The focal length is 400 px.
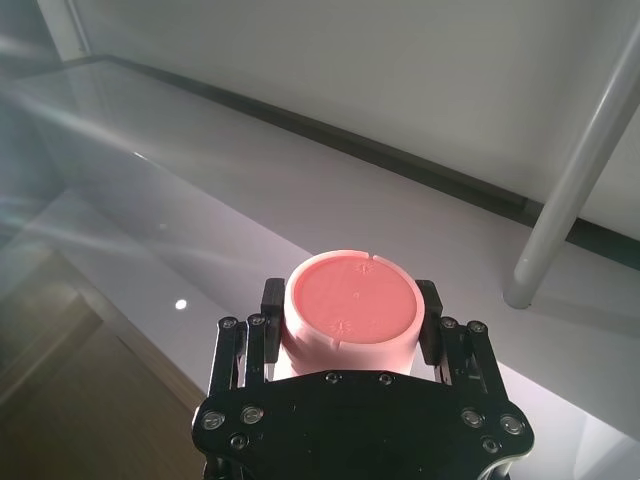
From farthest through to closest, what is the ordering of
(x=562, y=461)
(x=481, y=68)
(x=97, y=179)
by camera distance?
(x=97, y=179) > (x=481, y=68) > (x=562, y=461)

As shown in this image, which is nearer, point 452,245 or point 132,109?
point 452,245

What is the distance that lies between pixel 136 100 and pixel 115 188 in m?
0.317

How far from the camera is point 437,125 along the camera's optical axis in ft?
2.844

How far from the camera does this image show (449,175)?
987mm

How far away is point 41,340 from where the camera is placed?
140.0cm

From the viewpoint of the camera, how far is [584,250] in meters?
0.808

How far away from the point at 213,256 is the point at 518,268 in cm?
79.6

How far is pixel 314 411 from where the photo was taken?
0.346ft

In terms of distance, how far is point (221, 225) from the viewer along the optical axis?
986 mm

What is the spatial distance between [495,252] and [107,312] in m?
1.315

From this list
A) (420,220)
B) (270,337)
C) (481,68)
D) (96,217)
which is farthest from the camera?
(96,217)

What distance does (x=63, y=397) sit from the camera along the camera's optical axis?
1.262 meters

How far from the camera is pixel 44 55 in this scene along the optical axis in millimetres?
1573

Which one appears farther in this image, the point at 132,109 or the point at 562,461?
the point at 132,109

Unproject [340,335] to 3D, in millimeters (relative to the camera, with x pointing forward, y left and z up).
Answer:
(137, -6, -32)

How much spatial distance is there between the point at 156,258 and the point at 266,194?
78.2 centimetres

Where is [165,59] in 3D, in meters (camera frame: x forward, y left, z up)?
(1.388, 0.557, 0.656)

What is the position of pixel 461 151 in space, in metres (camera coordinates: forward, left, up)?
(0.865, -0.306, 0.204)

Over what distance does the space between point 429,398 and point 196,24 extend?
1.345 meters

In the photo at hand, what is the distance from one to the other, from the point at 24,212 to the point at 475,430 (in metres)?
2.097

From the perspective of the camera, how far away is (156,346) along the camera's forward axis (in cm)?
130.5
